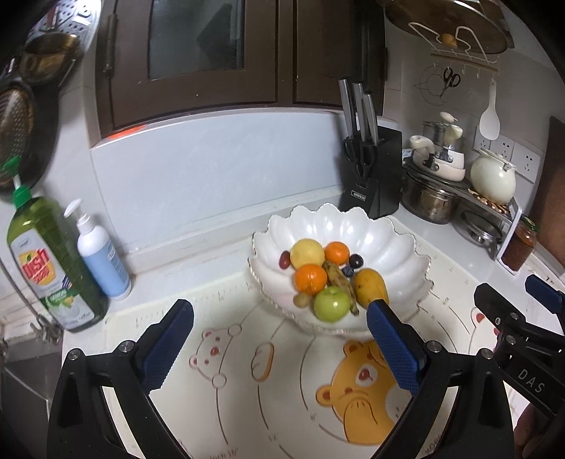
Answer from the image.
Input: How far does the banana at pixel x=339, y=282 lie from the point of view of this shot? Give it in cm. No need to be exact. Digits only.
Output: 31
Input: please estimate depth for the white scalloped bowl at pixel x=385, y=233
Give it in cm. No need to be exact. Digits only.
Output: 38
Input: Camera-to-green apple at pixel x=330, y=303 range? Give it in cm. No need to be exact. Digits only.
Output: 26
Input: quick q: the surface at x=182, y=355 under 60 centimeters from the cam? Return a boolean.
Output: true
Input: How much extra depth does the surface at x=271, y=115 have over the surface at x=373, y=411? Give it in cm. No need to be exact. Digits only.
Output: 18
